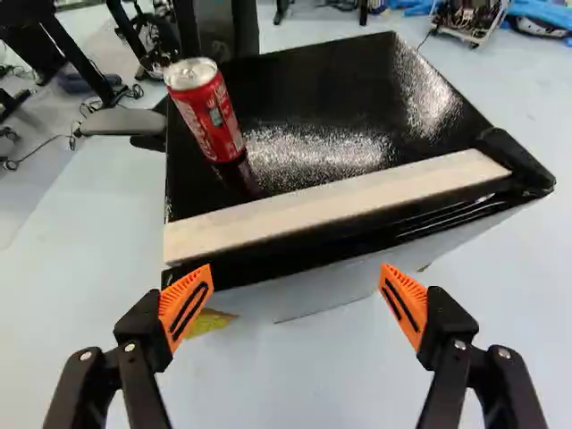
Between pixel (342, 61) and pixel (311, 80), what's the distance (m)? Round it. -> Approx. 0.09 m.
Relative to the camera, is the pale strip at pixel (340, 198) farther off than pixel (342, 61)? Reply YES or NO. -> NO.
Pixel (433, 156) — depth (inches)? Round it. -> Approx. 11 in.
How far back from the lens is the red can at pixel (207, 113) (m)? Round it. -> Approx. 0.23 m.
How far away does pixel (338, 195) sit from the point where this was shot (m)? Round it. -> Approx. 0.26 m.
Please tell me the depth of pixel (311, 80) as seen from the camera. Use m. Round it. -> Approx. 0.39 m.
